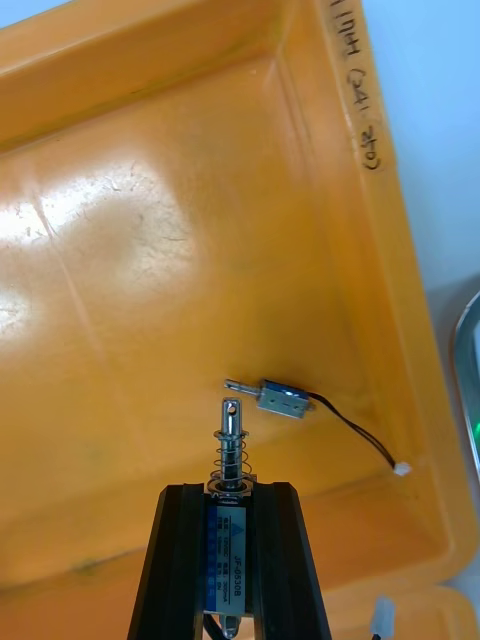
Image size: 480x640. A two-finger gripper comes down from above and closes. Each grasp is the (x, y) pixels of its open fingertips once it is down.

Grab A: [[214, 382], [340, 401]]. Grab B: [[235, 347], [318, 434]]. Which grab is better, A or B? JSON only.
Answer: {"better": "B", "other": "blocked"}

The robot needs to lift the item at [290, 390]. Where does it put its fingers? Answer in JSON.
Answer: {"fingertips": [[259, 417], [277, 364]]}

